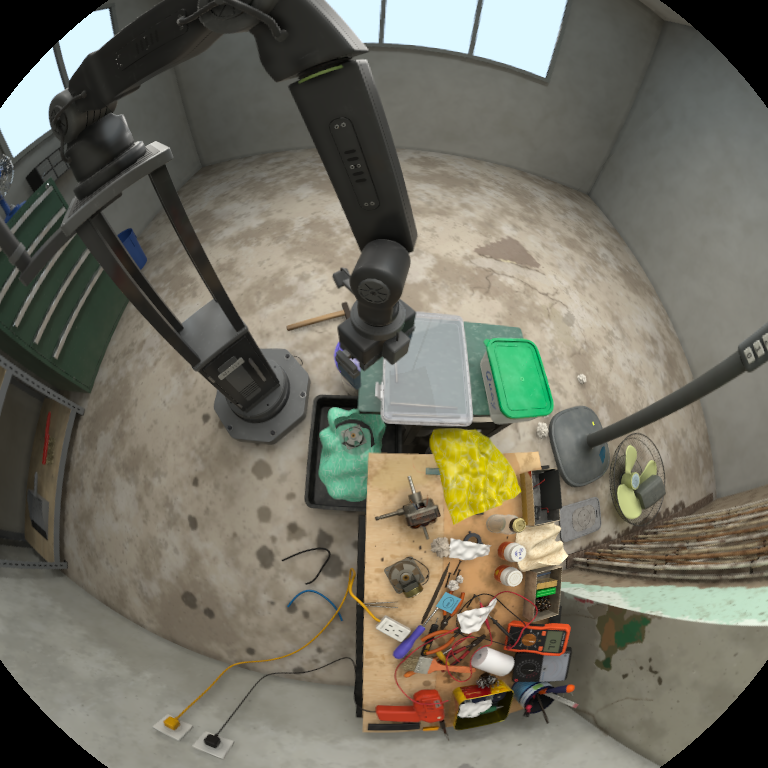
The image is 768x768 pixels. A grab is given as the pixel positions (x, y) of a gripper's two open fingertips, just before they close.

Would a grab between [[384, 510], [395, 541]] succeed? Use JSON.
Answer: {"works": false, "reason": "misses"}

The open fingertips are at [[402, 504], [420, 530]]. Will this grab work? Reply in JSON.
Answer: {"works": true}

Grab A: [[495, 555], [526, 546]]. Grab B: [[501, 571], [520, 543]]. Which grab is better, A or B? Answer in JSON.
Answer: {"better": "A", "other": "blocked"}

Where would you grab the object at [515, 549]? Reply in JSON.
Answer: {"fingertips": [[506, 564], [515, 539]]}

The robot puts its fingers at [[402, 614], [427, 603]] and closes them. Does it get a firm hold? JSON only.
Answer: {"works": false, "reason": "misses"}

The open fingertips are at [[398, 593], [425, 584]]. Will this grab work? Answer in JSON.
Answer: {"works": true}

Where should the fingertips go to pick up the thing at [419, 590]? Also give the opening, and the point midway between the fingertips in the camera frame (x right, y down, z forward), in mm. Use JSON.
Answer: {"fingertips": [[399, 595], [425, 581]], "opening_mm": 63, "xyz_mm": [60, 431, 492]}

